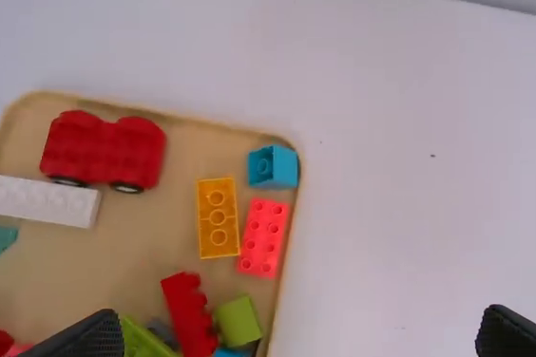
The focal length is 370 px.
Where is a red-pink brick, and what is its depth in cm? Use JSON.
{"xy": [263, 238], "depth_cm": 30.9}
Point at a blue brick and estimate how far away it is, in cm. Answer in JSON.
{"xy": [273, 168], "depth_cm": 30.5}
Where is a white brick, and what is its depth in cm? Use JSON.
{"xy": [42, 201], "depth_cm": 30.5}
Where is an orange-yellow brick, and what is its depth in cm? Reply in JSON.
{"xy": [217, 217], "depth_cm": 30.1}
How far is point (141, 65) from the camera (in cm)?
35.5
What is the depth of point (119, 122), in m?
0.310
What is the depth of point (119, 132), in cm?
30.8
